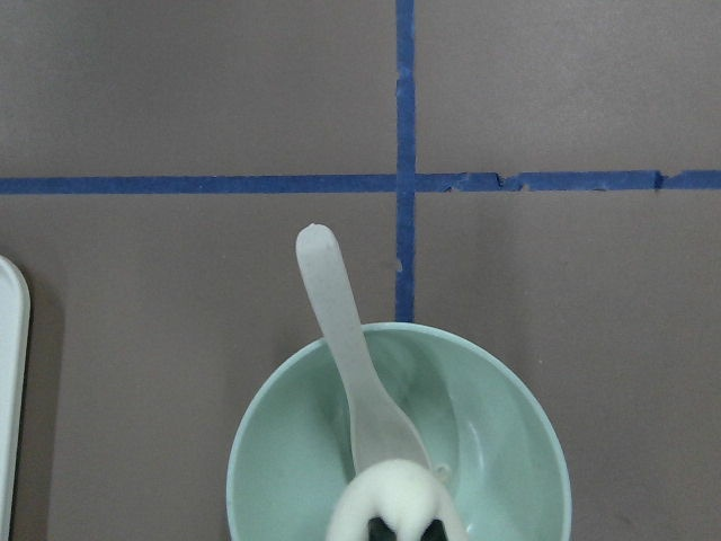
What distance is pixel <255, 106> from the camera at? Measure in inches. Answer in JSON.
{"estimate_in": 11.5}
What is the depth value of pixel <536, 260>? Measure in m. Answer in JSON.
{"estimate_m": 0.264}
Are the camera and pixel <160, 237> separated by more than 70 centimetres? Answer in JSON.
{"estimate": false}
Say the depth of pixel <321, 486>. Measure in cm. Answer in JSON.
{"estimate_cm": 25.1}
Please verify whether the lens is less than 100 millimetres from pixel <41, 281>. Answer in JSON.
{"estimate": false}
